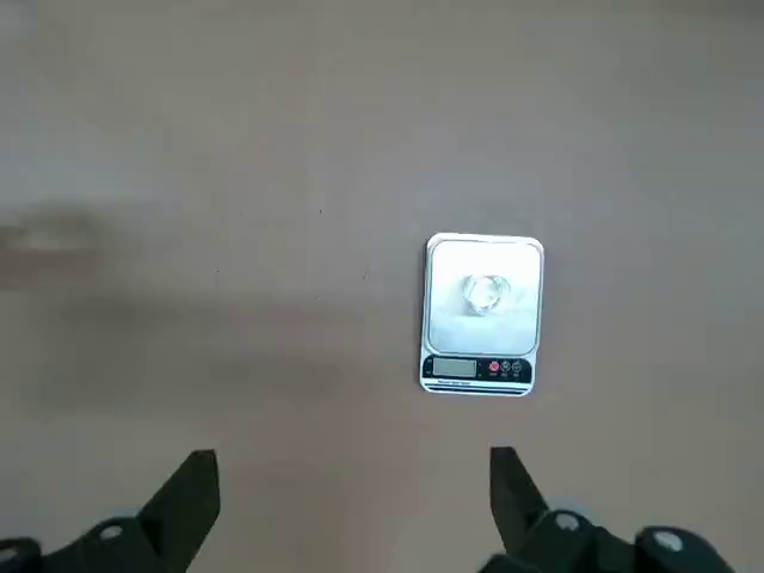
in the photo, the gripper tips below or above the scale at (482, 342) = below
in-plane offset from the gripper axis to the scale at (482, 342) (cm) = right: 13.0, down: 6.0
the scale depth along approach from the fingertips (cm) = 41.4
